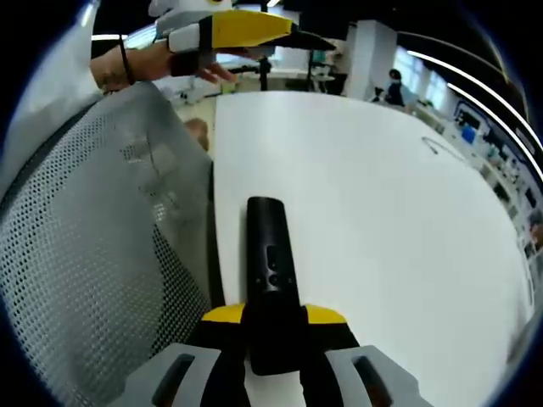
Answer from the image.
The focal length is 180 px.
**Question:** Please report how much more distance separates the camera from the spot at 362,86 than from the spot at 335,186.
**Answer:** 234 centimetres

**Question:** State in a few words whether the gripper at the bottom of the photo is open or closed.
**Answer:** Closed around an object

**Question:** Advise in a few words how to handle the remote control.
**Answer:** Grip it gently, avoiding the buttons

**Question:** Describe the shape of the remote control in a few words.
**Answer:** Long and slim, with rounded ends

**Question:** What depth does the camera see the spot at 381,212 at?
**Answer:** 19 centimetres

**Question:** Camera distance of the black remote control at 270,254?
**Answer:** 12 centimetres

